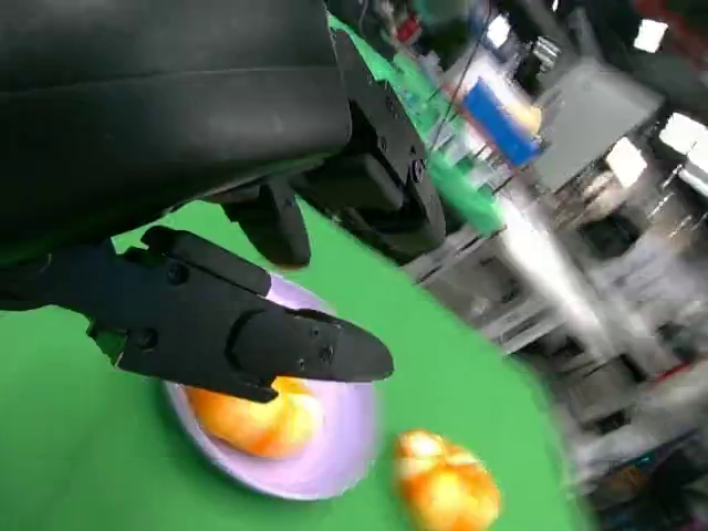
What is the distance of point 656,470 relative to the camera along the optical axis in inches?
95.87

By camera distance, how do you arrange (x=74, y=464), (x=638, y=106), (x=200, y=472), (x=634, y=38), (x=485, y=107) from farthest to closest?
(x=634, y=38) > (x=638, y=106) > (x=485, y=107) > (x=200, y=472) > (x=74, y=464)

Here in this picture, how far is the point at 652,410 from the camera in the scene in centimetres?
244.7

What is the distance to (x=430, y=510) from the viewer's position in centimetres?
35.7

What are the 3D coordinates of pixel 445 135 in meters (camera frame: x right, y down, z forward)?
(0.196, -0.305, 1.004)

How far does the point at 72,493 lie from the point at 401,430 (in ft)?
0.94

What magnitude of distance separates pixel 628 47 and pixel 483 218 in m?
4.66

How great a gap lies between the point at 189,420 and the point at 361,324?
26.1 cm

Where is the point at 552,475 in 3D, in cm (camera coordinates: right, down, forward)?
(26.4, 28.6, 59.2)

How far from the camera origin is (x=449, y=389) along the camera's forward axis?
54.6cm

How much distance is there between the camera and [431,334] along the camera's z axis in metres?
0.61

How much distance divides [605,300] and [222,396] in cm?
293.5

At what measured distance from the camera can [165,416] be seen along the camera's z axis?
276 mm

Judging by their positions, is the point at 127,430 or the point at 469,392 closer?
the point at 127,430

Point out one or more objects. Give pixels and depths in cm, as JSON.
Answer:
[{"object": "bread", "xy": [261, 420], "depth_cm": 28.3}, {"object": "plate", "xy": [331, 470], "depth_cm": 32.7}]

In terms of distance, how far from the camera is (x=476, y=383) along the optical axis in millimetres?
606

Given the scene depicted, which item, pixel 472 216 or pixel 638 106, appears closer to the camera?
pixel 472 216

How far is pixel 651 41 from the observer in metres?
4.29
